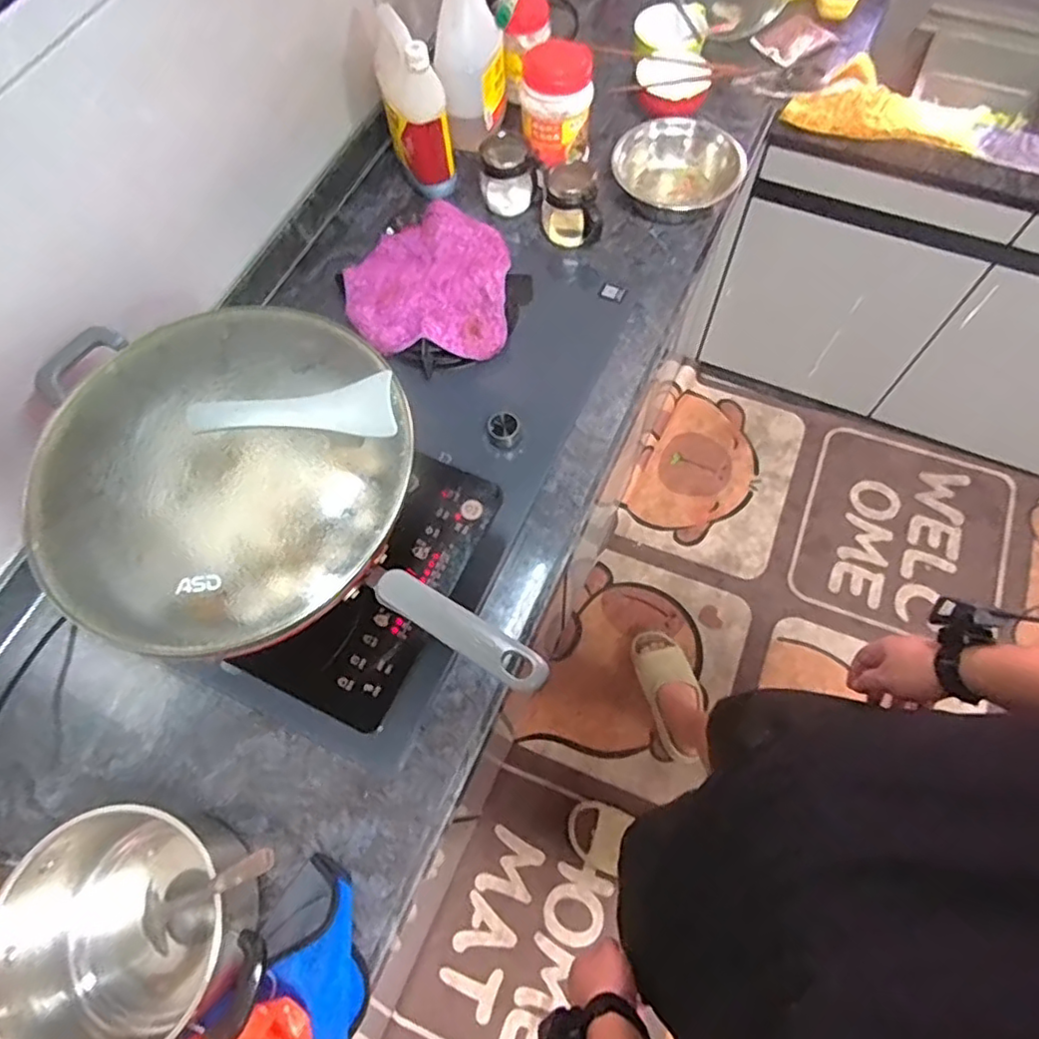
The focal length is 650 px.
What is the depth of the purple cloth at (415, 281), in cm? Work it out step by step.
Opposite edges: (341, 275), (508, 275)
Actual size: about 23.5 cm
Size in the image = 508 - 341 = 167 px
Depth = focal length * actual size / size in the image = 650 * 23.5 / 167 = 91.5 cm
